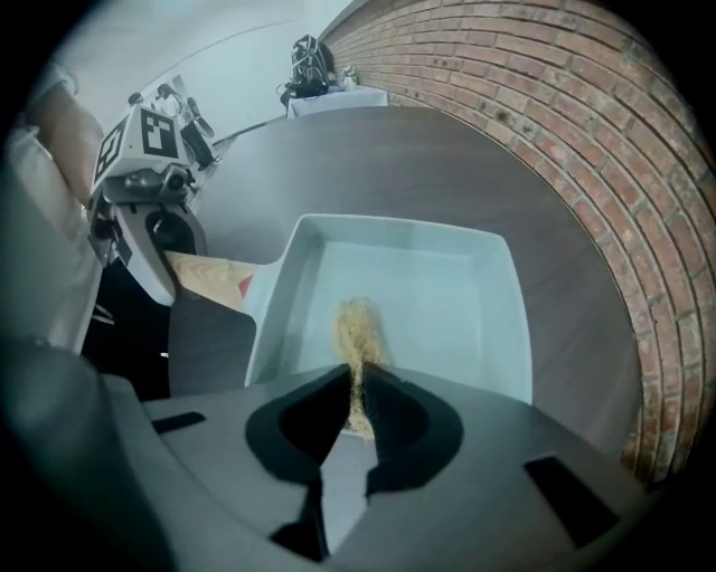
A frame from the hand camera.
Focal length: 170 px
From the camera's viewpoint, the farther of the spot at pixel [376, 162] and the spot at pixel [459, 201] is the spot at pixel [376, 162].
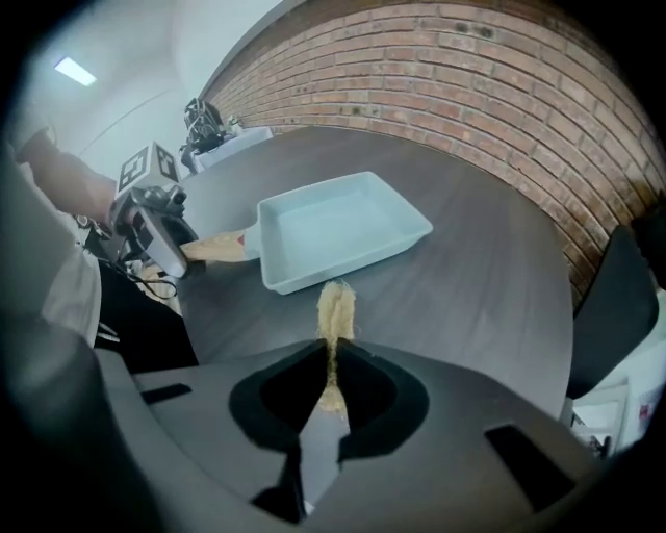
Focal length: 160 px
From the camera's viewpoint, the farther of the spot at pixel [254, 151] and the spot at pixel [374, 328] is the spot at pixel [254, 151].
